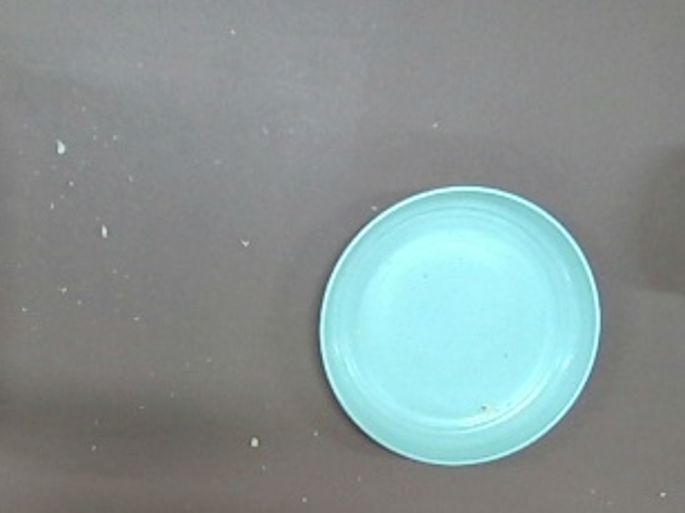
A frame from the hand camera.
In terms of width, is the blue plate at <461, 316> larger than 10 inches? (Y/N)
N.

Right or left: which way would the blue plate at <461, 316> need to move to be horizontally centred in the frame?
left

